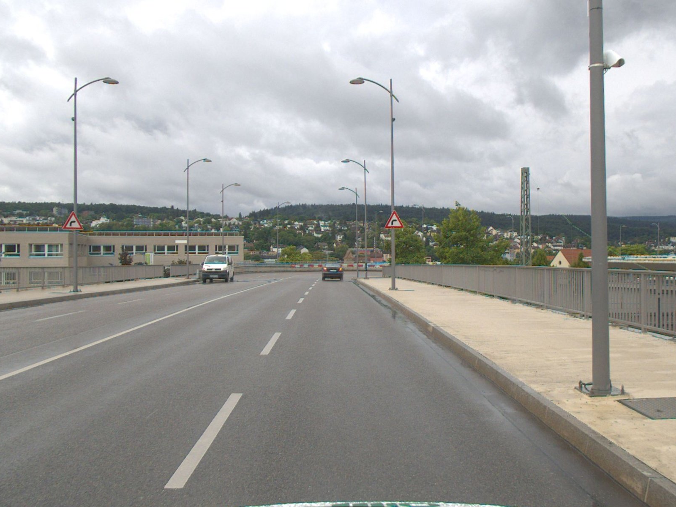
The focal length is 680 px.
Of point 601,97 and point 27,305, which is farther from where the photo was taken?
point 27,305

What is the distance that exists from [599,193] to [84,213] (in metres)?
25.9

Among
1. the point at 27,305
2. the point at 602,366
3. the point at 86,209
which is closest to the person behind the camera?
the point at 602,366

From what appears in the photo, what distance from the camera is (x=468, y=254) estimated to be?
52.5m

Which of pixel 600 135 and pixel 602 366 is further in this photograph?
pixel 602 366

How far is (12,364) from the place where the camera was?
9306 millimetres

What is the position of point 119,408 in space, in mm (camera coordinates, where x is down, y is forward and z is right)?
(1417, 6597, -2100)

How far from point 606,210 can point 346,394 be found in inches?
127

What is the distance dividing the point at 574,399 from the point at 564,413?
0.50 meters

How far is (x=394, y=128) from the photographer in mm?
29146

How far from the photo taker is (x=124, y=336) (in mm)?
12402

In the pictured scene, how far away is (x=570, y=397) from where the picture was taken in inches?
253

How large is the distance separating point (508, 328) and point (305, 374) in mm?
5022

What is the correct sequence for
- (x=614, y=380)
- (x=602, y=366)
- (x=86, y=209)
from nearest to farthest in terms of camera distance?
(x=614, y=380) → (x=602, y=366) → (x=86, y=209)

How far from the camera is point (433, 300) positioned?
2023 centimetres

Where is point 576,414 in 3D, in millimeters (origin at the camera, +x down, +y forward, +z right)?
(1325, 5875, 2066)

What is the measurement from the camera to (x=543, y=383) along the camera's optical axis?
7216mm

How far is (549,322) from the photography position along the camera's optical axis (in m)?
13.0

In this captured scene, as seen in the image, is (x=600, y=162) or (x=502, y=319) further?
(x=502, y=319)

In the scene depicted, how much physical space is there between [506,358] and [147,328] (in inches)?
307

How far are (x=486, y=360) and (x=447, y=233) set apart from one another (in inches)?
1822

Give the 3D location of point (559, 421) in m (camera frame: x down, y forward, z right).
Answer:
(1.43, 6.04, 1.97)

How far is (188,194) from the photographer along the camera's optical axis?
51.4 m
